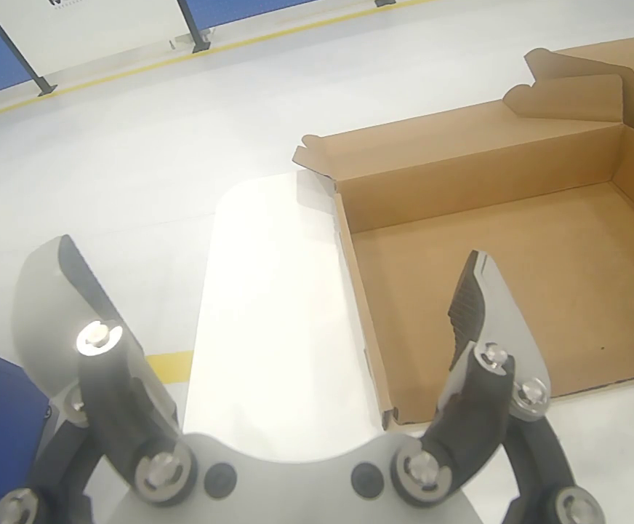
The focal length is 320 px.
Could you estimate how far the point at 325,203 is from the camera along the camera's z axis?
0.46 meters

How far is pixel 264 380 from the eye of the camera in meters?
0.32

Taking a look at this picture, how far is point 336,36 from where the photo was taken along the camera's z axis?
214.8 centimetres

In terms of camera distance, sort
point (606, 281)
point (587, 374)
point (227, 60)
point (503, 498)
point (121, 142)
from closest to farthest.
1. point (503, 498)
2. point (587, 374)
3. point (606, 281)
4. point (121, 142)
5. point (227, 60)

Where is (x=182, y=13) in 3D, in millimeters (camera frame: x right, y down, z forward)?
(-985, -1811, 2164)

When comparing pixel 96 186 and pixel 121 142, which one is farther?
pixel 121 142

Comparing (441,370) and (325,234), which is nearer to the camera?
(441,370)

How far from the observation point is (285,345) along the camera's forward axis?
0.34 m

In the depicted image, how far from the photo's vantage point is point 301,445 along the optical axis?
28.9 centimetres

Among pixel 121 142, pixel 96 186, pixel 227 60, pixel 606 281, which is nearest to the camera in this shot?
pixel 606 281

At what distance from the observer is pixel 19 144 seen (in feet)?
6.77

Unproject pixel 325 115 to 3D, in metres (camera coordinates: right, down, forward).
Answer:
(0.039, -0.763, 1.624)

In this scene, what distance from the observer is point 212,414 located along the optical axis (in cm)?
31.2

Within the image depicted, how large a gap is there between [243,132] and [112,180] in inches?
29.69

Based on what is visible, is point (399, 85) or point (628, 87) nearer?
point (628, 87)

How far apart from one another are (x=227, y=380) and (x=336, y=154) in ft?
0.98

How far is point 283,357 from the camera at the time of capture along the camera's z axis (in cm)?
33.5

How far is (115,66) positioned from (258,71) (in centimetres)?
143.2

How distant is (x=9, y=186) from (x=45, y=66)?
138.8cm

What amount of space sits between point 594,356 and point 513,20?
7.827 ft

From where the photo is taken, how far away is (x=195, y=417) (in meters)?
0.31

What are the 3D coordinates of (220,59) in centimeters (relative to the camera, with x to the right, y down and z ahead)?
(-72.9, -152.9, 228.2)

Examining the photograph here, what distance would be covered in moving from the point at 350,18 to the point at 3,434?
9.294ft
